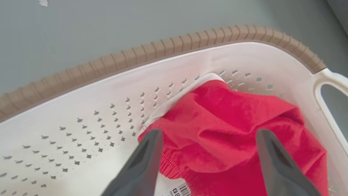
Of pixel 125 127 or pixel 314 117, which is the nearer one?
pixel 314 117

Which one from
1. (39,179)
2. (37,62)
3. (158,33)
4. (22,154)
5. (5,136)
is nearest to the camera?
(5,136)

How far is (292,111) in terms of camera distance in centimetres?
18.0

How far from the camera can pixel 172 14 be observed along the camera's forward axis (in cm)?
35.8

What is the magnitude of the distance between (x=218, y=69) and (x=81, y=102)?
11.1 centimetres

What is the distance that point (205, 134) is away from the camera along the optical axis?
0.180m

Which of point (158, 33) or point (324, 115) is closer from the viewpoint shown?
point (324, 115)

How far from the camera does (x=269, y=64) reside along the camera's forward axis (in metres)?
0.196

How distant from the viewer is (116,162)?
0.275m

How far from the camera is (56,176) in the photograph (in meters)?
0.256

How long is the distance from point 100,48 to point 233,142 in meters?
0.222

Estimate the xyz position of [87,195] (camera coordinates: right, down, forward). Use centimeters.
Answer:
(-9.0, 10.2, 26.3)

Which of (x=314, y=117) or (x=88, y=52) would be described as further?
(x=88, y=52)

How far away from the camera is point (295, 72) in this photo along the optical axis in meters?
0.186

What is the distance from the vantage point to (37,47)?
1.009 feet

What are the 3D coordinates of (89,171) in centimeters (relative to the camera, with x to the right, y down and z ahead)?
(-9.0, 7.9, 27.0)

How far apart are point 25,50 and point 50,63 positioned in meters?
0.032

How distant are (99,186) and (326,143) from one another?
0.229 meters

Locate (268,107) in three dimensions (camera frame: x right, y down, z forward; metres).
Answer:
(0.074, 0.008, 0.179)

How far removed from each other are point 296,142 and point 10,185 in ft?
0.779

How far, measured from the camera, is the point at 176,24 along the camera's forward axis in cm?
35.4

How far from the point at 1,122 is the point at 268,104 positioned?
0.585 ft

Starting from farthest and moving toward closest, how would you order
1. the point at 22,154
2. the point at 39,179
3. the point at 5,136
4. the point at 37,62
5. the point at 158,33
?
1. the point at 158,33
2. the point at 37,62
3. the point at 39,179
4. the point at 22,154
5. the point at 5,136
